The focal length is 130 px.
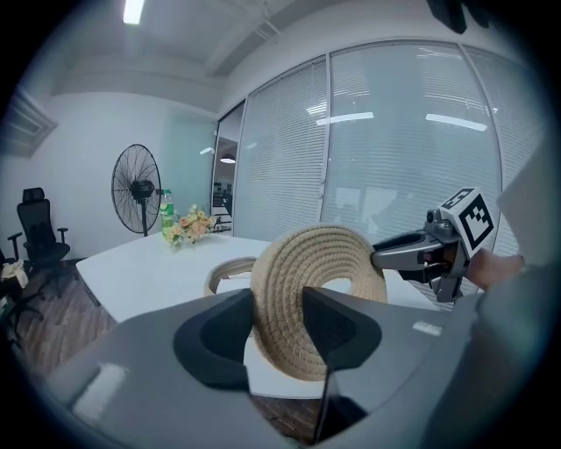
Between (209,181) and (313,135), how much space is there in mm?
1872

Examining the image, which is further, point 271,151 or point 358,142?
point 271,151

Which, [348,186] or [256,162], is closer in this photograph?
[348,186]

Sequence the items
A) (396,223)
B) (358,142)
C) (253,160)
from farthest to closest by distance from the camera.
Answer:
(253,160)
(358,142)
(396,223)

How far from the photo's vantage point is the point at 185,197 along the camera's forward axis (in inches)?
71.35

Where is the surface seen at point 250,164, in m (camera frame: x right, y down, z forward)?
(-0.304, -0.614, 1.307)

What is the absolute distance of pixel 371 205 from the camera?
0.64m

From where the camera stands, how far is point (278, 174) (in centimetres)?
106.6

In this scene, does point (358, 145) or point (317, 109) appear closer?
point (358, 145)

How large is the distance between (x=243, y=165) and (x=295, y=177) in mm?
753

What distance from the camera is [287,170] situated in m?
1.00

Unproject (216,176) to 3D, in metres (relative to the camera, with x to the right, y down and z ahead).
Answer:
(-1.076, -0.800, 2.102)

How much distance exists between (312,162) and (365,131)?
15.49 inches

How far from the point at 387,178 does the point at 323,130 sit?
0.52 meters

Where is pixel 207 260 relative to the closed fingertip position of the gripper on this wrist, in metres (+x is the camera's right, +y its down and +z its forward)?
(-0.278, 0.089, 0.343)

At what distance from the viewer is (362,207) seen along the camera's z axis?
0.67m

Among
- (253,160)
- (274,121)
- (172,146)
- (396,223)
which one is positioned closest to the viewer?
(396,223)

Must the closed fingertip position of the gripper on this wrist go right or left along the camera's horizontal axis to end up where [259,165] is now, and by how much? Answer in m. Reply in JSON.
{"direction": "left", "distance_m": 0.204}

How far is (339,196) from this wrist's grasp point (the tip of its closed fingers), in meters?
0.77

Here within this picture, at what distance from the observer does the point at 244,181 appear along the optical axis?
1384 mm

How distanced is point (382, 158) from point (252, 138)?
4.069ft

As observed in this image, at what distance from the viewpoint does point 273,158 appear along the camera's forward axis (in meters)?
1.09

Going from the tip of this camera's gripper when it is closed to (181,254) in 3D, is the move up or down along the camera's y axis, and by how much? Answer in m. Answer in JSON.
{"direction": "down", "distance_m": 0.077}

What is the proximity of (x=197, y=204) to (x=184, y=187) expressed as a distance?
14.01 inches

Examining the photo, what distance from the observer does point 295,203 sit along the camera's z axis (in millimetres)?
973

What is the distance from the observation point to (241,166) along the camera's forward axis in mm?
1415

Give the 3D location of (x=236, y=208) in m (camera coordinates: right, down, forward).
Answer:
(-0.512, -0.175, 1.530)
